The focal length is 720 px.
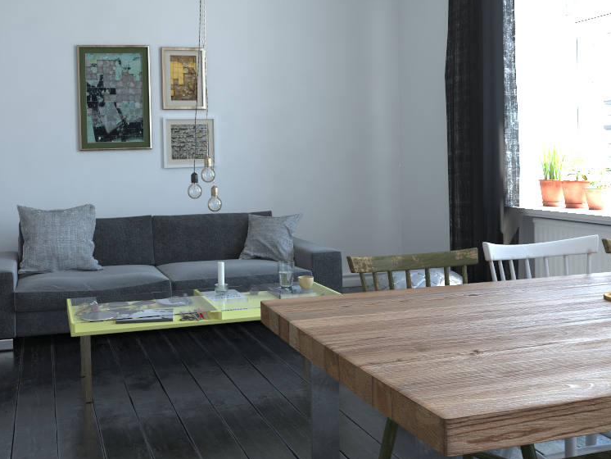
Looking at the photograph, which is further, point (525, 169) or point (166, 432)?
point (525, 169)

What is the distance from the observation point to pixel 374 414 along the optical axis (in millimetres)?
3262

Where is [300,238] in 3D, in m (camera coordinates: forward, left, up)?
(6.14, 0.05, -0.07)

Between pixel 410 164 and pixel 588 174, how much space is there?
1625 mm

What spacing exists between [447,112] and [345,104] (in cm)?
109

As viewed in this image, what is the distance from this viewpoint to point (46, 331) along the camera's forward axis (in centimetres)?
438

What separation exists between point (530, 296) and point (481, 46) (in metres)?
3.15

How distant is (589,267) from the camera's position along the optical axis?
2565 mm

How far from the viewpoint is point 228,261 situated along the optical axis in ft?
17.3

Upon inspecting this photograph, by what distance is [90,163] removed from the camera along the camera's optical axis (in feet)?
18.0

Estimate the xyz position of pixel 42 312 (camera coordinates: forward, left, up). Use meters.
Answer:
(4.37, 1.61, -0.51)

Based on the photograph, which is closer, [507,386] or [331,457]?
[507,386]

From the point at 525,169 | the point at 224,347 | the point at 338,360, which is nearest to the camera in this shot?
the point at 338,360

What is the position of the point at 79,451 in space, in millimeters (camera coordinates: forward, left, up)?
(2852, 885, -866)

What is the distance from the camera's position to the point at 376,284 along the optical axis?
230 centimetres

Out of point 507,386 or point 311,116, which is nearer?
point 507,386

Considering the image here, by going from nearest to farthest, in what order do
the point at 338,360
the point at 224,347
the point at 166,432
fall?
the point at 338,360 < the point at 166,432 < the point at 224,347

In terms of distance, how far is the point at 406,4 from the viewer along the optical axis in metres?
6.11

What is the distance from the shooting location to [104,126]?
5.49 meters

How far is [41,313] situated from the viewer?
436 cm

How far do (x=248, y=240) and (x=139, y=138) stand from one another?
1.20 metres

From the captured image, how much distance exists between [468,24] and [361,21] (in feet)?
4.43

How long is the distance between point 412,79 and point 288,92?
3.47ft
